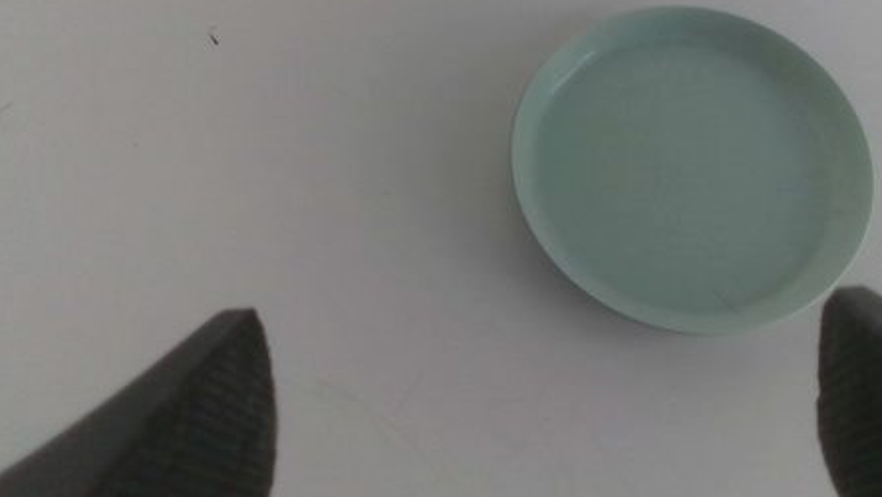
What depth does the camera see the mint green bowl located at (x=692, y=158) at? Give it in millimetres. Looks like 489 mm.
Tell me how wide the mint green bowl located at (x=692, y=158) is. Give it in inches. Probably around 7.3 in.
